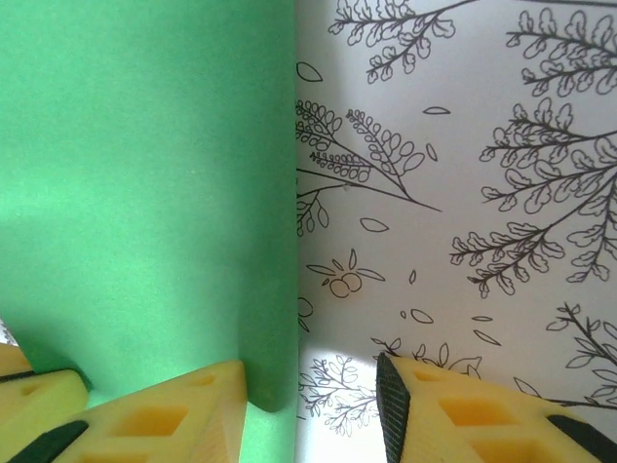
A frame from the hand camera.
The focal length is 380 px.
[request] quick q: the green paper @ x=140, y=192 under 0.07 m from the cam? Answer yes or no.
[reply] No.
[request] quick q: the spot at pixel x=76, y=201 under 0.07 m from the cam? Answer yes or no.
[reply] No.
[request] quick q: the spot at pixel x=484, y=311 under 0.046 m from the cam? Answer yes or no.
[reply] No.
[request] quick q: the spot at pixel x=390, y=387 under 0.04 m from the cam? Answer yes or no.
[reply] No.
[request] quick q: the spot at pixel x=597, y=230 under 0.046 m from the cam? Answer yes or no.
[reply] No.
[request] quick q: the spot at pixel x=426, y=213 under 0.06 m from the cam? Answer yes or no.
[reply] No.
